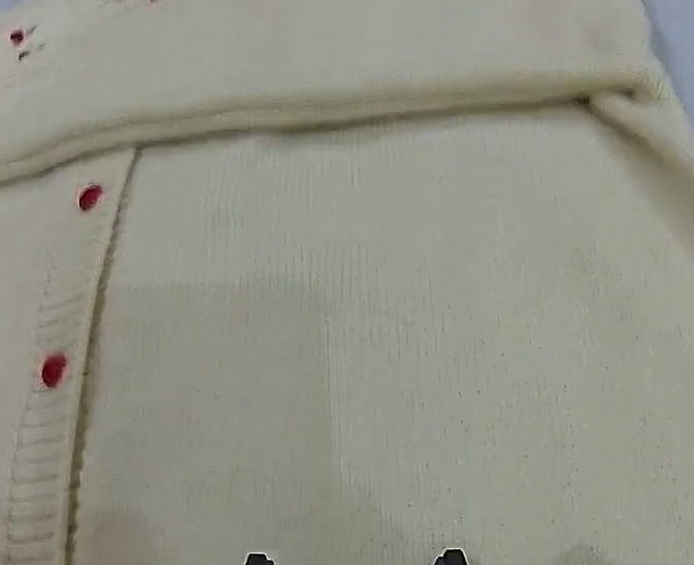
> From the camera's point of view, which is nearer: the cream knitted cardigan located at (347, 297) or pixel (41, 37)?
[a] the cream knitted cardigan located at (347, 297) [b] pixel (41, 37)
a
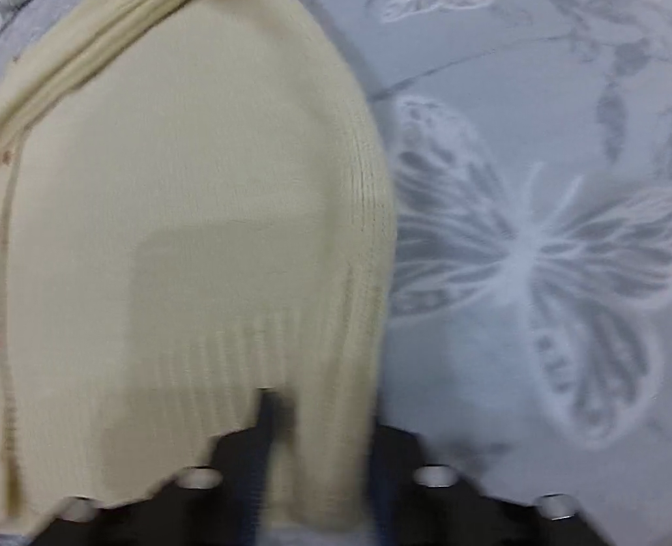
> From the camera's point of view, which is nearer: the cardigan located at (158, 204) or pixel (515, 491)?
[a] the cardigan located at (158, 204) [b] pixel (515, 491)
b
